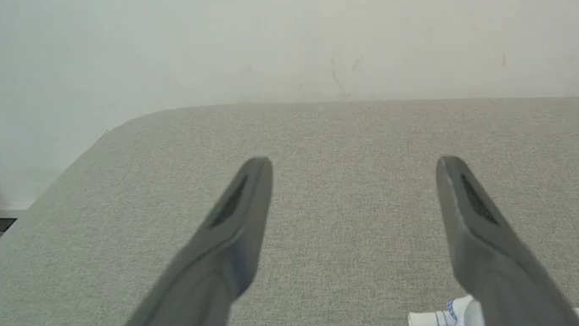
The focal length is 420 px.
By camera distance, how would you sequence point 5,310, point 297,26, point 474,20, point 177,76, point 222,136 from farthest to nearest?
point 177,76 → point 297,26 → point 474,20 → point 222,136 → point 5,310

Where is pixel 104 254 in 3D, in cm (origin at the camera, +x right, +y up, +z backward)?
(-14.2, -7.0, -36.8)

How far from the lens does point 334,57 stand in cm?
64.1

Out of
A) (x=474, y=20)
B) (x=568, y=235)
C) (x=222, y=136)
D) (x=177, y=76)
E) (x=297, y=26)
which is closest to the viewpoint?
(x=568, y=235)

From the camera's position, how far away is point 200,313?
0.074 metres

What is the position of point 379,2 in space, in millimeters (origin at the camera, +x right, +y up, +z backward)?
(126, 230, -573)

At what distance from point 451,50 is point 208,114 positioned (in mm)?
363

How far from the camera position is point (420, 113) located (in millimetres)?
456

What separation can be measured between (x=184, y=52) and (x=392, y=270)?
1.733ft

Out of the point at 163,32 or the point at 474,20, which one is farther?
the point at 163,32

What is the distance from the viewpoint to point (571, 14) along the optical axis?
0.520 metres

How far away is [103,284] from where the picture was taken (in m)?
0.343

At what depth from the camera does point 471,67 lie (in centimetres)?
60.4

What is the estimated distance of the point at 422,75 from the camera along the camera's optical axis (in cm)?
62.9

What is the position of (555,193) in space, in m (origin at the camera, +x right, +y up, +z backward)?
(0.212, -0.028, -0.309)

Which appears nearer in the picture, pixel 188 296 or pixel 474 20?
pixel 188 296

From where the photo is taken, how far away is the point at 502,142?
38.0 centimetres

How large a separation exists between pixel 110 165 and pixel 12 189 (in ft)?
2.009

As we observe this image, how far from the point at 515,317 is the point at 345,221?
0.271 metres

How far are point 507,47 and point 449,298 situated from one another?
461mm

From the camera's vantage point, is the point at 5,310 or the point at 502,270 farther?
the point at 5,310

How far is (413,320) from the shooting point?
10.11 inches

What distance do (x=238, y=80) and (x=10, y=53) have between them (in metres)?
0.381
